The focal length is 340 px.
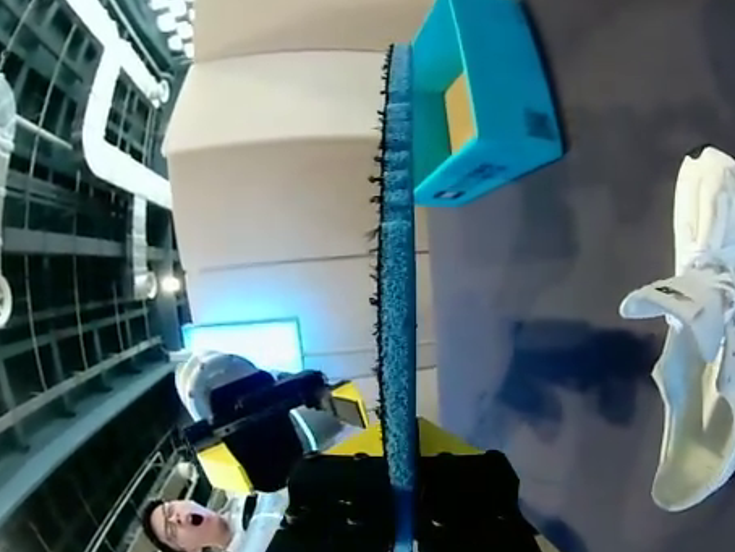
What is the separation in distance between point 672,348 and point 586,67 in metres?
0.361

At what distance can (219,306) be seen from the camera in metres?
1.876

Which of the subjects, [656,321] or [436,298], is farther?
[436,298]

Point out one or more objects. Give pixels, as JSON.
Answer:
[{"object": "insole", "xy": [399, 301]}]

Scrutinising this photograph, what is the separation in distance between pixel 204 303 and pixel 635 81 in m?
2.093

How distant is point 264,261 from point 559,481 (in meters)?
1.777

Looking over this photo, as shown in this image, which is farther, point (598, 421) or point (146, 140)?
point (146, 140)

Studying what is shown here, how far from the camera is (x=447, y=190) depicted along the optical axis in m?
0.598

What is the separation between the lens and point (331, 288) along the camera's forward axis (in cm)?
196.6

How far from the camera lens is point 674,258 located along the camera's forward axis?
0.773ft

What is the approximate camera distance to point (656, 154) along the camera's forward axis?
0.241 m

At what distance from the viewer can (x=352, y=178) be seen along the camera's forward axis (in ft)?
5.721

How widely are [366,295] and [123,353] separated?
536.2cm

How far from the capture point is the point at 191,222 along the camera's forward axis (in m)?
1.703

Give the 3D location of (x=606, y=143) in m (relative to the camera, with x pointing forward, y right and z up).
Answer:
(0.311, 0.278, 0.165)

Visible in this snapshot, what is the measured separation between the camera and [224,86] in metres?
1.619

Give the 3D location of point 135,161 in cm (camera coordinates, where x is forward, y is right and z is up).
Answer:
(429.1, -373.9, 185.2)

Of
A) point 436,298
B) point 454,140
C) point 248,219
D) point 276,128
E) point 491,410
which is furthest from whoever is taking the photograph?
point 248,219
